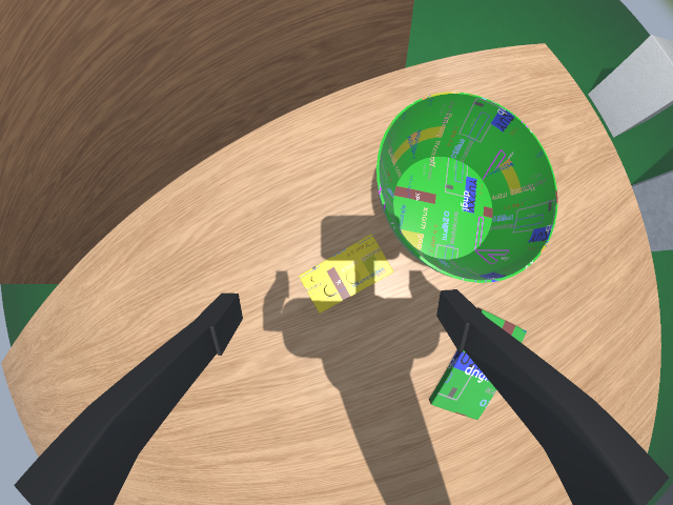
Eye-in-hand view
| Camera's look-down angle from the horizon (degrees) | 82 |
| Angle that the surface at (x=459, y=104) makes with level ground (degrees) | 85 |
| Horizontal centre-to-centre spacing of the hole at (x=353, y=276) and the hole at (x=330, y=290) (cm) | 2.1 |
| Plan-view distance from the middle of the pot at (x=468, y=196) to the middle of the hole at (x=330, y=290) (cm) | 12.0 |
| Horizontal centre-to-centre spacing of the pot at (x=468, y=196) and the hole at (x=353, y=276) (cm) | 9.8 |
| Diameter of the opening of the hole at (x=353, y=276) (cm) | 1.1 |
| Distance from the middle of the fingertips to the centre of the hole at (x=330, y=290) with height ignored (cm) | 1.7 |
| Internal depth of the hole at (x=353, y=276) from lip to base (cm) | 0.4 |
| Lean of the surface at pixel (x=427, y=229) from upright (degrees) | 90 |
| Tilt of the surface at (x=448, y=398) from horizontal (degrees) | 0 |
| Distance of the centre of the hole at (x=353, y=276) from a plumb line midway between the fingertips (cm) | 1.2 |
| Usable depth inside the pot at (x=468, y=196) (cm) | 7.5 |
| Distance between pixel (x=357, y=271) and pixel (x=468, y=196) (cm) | 11.7 |
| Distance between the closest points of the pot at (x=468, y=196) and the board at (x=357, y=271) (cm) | 1.8 |
